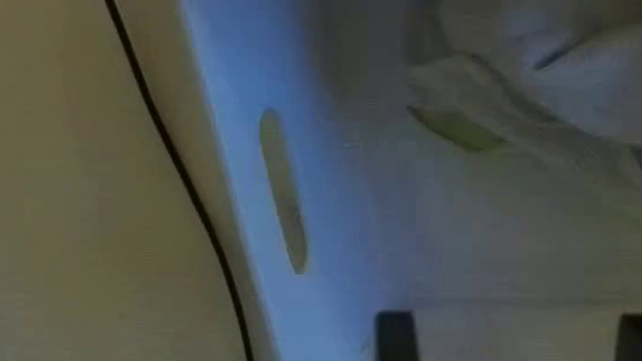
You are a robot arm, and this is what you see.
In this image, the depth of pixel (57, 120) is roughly 0.68 meters.
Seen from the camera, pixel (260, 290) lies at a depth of 0.47 meters.
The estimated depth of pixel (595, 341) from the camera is 0.52 meters.
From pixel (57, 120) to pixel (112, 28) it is 0.10 meters.
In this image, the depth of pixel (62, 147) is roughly 0.69 meters.
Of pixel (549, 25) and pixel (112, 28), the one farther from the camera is pixel (112, 28).
